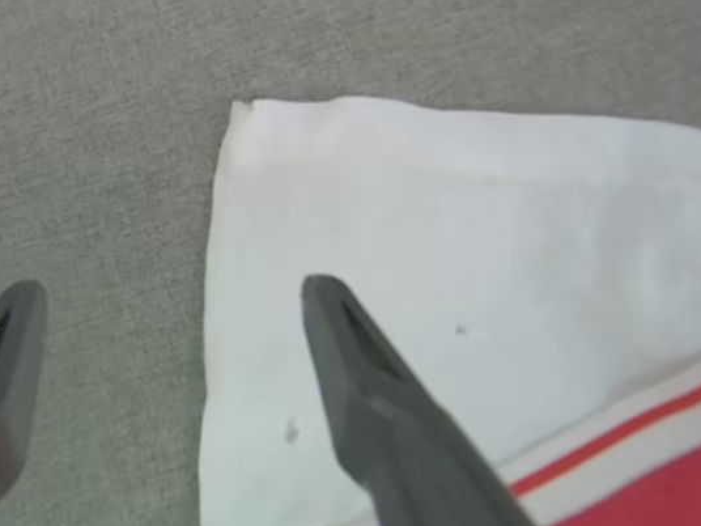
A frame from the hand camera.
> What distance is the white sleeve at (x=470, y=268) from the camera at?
around 195 millimetres
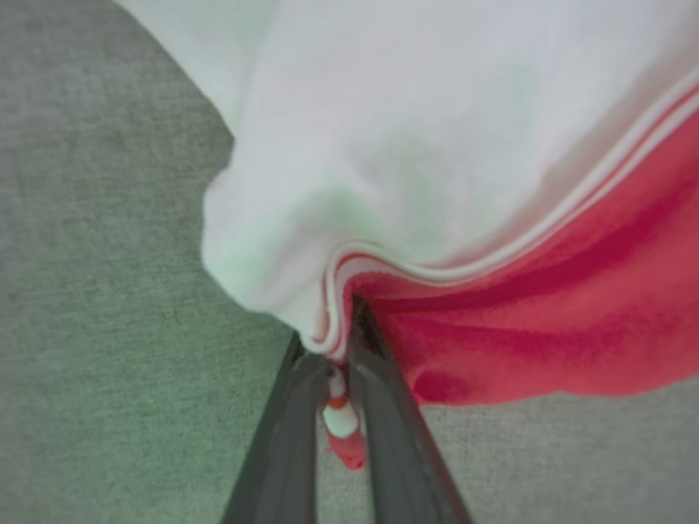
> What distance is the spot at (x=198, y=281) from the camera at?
around 80 millimetres
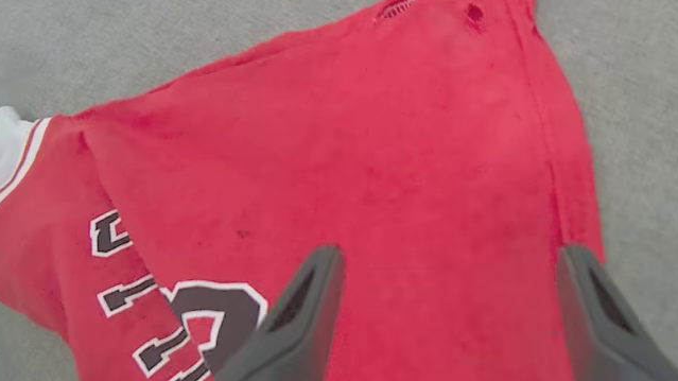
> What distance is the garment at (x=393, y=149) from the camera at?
around 240 millimetres
